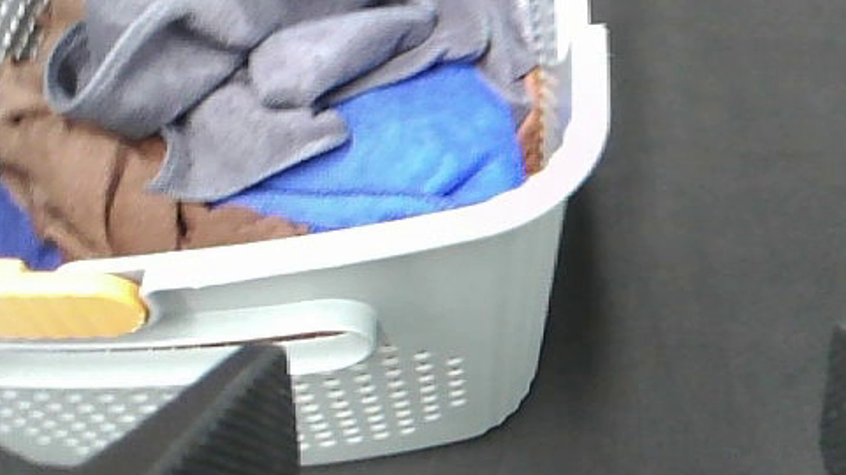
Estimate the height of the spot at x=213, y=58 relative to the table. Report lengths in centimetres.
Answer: It's 8.1 cm up.
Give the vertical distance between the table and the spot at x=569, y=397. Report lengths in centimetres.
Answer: Its height is 0.0 cm.
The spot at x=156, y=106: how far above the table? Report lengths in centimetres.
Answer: It's 7.7 cm up.
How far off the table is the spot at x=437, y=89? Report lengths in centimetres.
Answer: It's 6.0 cm up.
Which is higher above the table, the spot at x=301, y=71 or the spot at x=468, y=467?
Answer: It's the spot at x=301, y=71.
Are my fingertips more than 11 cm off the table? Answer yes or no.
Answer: Yes
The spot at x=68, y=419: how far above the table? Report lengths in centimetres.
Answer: It's 6.9 cm up.
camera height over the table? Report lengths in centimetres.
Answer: It's 37.1 cm up.
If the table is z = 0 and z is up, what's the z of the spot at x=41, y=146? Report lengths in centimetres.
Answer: Its height is 7.3 cm.
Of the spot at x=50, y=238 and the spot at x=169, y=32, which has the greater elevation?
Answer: It's the spot at x=169, y=32.
